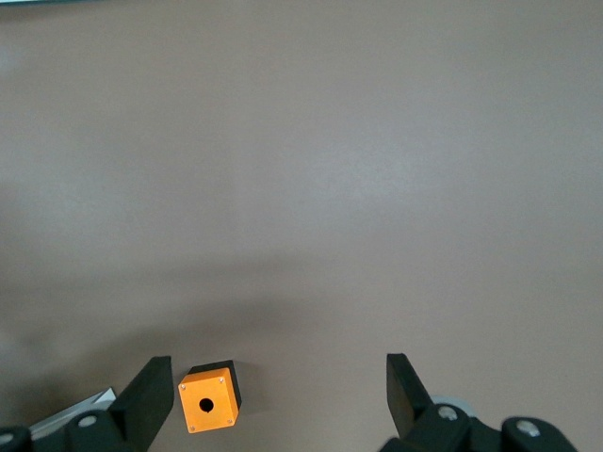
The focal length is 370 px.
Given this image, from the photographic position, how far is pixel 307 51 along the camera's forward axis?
57.5cm

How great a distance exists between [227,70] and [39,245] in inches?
16.76

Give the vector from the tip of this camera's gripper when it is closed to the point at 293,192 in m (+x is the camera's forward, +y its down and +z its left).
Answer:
(0.424, -0.116, 0.006)

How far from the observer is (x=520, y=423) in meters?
0.098

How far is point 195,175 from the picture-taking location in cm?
59.0

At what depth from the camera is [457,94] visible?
0.574 meters

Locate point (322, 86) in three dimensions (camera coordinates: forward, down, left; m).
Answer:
(0.578, -0.225, -0.030)

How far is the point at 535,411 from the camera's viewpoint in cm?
59.9

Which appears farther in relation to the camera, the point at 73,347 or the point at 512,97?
the point at 73,347

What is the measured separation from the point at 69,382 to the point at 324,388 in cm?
43.3

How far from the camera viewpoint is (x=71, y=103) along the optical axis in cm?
58.8

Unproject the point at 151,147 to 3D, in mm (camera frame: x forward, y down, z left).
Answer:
(589, -130, 248)

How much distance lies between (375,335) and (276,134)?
14.38 inches

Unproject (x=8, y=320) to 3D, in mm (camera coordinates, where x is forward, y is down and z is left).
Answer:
(609, 157, 499)

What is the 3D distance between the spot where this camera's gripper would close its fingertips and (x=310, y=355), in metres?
0.465

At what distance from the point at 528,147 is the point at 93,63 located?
27.98 inches

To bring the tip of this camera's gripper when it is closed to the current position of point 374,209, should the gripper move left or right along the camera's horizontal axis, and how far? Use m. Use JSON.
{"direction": "right", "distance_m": 0.124}

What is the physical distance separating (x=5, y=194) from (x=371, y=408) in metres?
0.704

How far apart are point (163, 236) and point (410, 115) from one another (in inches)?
17.49

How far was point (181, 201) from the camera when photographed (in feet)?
1.945

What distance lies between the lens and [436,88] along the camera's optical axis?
0.574 m

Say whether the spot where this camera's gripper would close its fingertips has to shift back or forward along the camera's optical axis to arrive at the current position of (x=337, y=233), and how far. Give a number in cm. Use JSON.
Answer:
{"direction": "forward", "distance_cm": 42.7}

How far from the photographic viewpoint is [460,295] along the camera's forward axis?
592mm

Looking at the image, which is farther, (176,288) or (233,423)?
(176,288)
